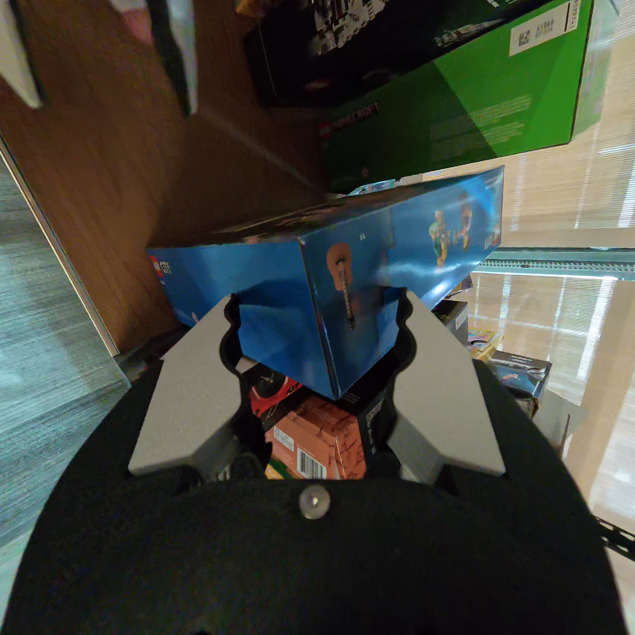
1. What's the z-distance of the shelf @ x=137, y=154 from the camera in millimeters? Number only.
231
2. Give the depth of the surface at x=458, y=86 relative to the camera. In millimeters, please. Number only.
234
3. For the surface at x=607, y=21 and the surface at x=567, y=377, whose distance to the camera is larger?
surface at x=567, y=377
4. What's the distance from my viewpoint to the surface at x=402, y=311 in millimeters? Number only.
125
5. Figure out whether the surface at x=44, y=86 or the surface at x=42, y=359 is nearer the camera.
surface at x=44, y=86
6. Give me the direct distance from the surface at x=607, y=21 to the shelf @ x=137, y=154. In millimeters, please. Number only.
395
